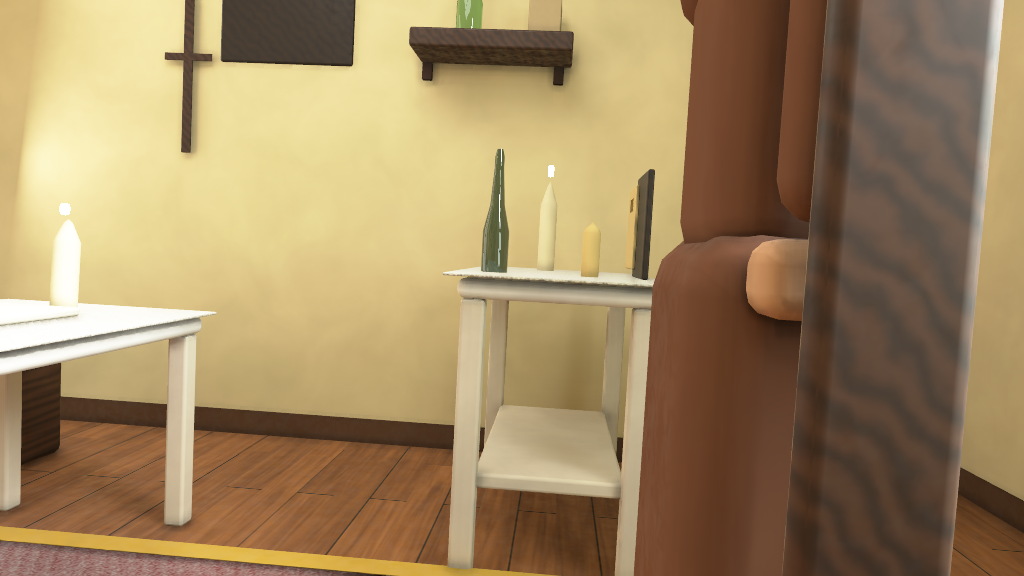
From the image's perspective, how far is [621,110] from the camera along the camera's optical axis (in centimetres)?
256.3

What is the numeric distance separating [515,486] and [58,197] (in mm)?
2376

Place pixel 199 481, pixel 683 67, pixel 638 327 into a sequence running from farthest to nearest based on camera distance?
pixel 683 67
pixel 199 481
pixel 638 327

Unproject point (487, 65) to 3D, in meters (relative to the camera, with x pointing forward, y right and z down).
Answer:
(2.591, -0.097, -0.880)

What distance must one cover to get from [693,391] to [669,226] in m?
2.109

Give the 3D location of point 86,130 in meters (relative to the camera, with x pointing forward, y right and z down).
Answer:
(2.724, -1.769, -0.655)

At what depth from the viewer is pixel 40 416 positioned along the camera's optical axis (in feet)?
7.475

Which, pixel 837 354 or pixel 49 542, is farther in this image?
pixel 49 542

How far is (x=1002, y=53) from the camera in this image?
2374 mm

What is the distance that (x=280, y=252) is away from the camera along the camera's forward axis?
105.95 inches

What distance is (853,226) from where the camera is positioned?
39.4 centimetres

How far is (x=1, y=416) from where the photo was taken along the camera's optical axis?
185.1 centimetres

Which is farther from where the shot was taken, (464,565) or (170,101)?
(170,101)

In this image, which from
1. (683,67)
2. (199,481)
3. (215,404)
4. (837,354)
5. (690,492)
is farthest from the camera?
(215,404)

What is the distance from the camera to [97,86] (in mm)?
2711

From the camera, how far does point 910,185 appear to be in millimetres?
390

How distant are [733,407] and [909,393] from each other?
14.2 centimetres

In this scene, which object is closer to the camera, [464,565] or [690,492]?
[690,492]

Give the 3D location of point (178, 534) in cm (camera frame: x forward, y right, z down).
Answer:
(178.9, -91.1, 67.3)

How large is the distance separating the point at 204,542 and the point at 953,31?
1930 millimetres

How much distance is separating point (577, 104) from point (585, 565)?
168.1 cm

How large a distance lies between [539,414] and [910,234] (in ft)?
6.399

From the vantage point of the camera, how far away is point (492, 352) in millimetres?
2366
